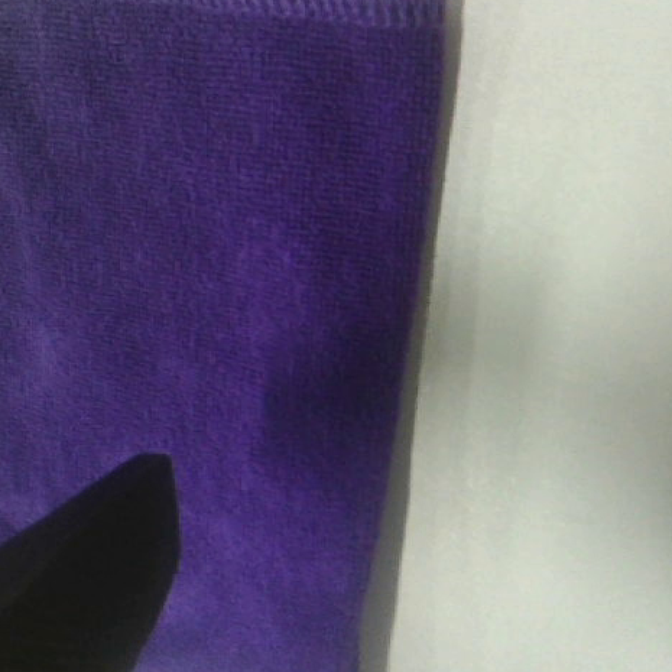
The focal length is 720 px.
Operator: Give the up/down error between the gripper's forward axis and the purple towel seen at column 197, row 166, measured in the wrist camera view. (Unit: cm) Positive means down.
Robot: -4.9
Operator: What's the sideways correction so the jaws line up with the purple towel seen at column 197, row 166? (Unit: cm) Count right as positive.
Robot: -4.3
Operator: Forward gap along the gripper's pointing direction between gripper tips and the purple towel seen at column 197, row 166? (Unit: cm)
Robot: 3.7
